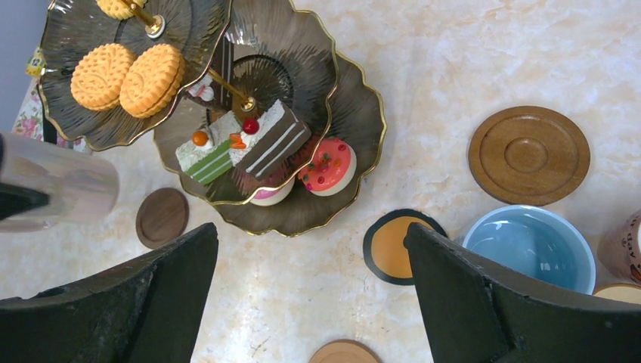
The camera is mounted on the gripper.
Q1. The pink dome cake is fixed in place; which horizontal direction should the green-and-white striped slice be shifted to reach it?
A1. Right

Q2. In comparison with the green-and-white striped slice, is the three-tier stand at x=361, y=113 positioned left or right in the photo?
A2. Right

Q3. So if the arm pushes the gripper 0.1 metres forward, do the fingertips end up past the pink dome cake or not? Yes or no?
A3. No

